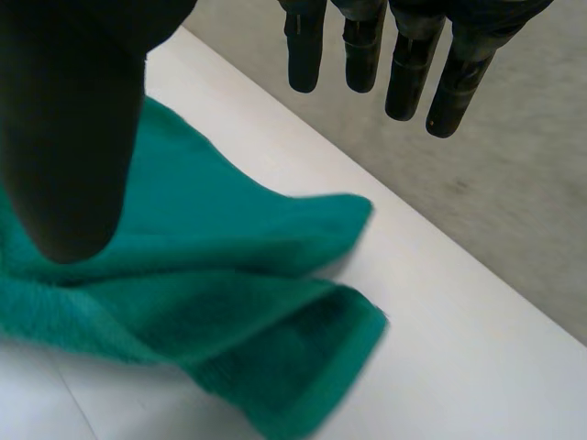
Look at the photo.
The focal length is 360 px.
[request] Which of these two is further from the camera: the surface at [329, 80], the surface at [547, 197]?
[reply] The surface at [329, 80]
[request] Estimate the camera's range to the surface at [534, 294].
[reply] 52.5 cm
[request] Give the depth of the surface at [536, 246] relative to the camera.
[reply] 51.3 cm
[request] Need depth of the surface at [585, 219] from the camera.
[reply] 47.5 cm
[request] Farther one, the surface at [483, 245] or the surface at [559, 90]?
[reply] The surface at [483, 245]
